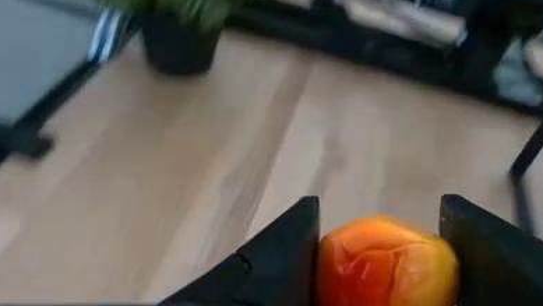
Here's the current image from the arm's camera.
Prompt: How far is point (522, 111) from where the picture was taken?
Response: 47.5 centimeters

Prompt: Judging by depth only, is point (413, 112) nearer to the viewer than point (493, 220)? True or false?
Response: False

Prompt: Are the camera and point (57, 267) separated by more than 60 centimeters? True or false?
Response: False

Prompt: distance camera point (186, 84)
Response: 44.0 centimeters

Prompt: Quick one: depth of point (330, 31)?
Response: 49.8 centimeters

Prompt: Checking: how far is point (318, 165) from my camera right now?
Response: 39.0 centimeters

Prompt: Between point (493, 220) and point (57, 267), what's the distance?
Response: 28.6 centimeters

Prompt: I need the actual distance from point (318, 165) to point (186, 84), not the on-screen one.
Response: 15.1 centimeters

